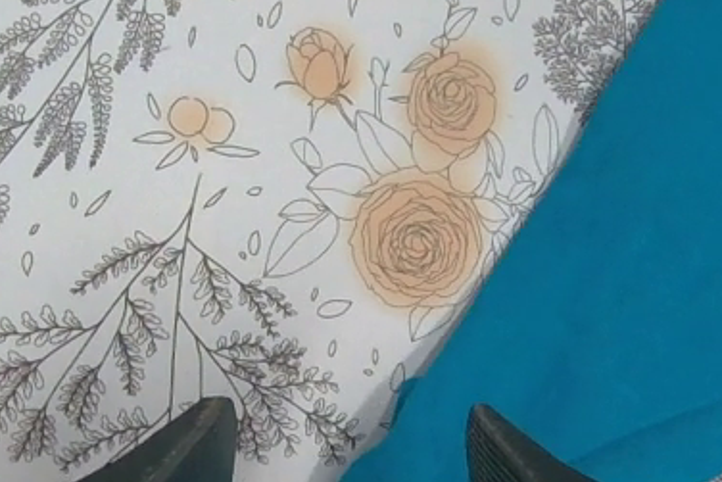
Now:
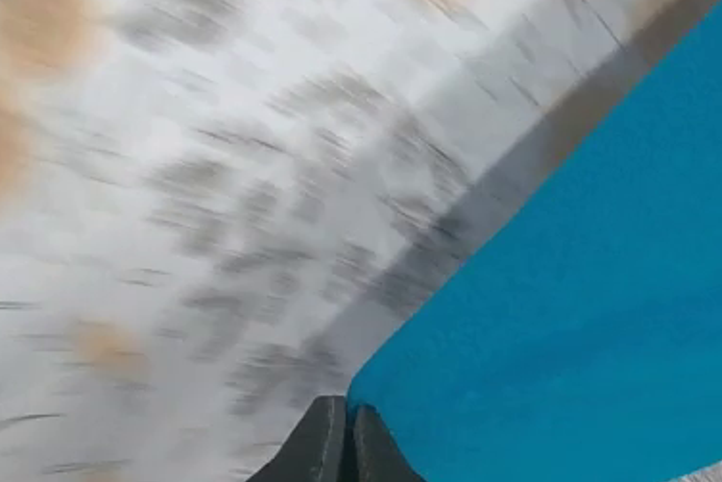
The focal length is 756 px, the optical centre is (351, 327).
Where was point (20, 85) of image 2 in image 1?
out of view
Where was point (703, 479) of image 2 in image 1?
out of view
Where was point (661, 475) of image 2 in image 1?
out of view
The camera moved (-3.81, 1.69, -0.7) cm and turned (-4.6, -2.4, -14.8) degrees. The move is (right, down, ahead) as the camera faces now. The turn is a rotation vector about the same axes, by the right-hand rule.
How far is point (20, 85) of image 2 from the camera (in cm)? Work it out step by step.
In image 1: out of view, so can't triangulate
Depth by eye ≈ 19.8 cm
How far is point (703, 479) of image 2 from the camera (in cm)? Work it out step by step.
In image 1: out of view, so can't triangulate
Depth by eye ≈ 24.7 cm
